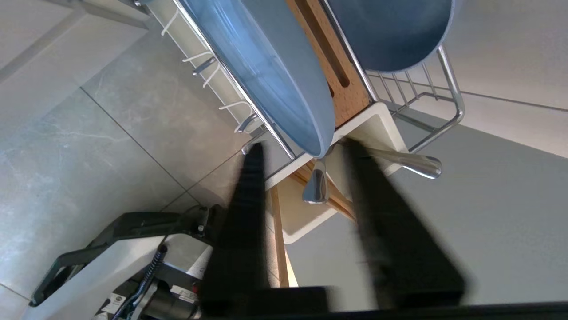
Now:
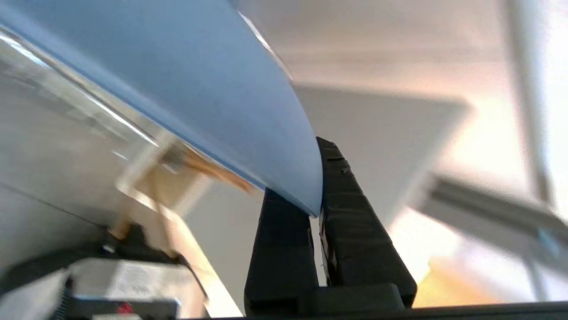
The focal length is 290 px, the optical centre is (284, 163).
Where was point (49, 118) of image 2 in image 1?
[184, 94]
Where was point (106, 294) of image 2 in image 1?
[186, 269]
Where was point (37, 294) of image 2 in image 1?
[137, 247]
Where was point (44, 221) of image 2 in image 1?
[156, 182]
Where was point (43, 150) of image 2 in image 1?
[173, 121]
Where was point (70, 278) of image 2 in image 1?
[164, 245]
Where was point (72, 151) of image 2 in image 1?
[194, 128]
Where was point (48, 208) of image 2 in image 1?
[162, 172]
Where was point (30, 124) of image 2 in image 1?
[169, 97]
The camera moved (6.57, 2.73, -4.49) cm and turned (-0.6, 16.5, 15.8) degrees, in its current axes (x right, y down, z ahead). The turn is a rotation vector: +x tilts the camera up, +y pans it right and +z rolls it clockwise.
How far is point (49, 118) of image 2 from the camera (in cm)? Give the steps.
Match in image 1: (184, 94)
Lens distortion: small
Corrected for the turn = (184, 94) rotated by (0.6, -16.5, -15.8) degrees = (58, 127)
Shift in x = 58 − 49 = 9 px, too small to triangulate
Depth ≈ 71.2 cm
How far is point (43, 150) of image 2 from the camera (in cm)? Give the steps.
Match in image 1: (173, 121)
Lens distortion: small
Corrected for the turn = (173, 121) rotated by (0.6, -16.5, -15.8) degrees = (53, 161)
Shift in y = 161 − 150 = 11 px
Pixels from centre = 161 − 163 = -2 px
Depth = (focal length × move down − pixels from centre × move ahead) / shift = (290 × 2.73 − (-2) × (-4.49)) / 11 = (791.7 − 8.98) / 11 = 782.72 / 11 = 71.2 cm
